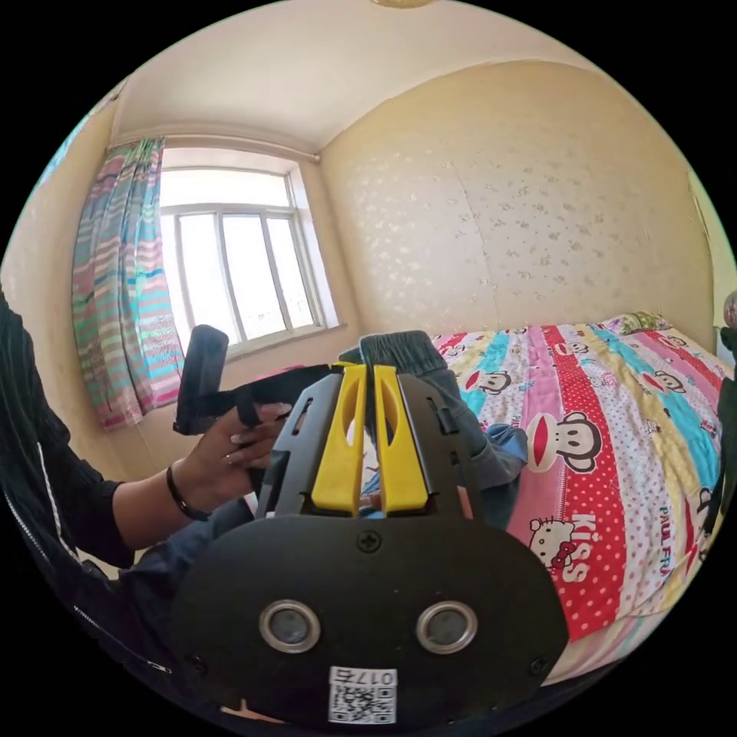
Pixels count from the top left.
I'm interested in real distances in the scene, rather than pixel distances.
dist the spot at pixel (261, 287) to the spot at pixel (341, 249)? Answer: approximately 2.8 ft
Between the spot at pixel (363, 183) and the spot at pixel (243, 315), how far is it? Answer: approximately 5.0 ft
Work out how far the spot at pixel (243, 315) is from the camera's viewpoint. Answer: approximately 4.6 ft
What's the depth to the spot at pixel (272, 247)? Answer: approximately 5.1 ft
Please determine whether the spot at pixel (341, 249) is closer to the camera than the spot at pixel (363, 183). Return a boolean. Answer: false
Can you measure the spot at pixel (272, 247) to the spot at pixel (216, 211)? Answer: approximately 1.9 ft
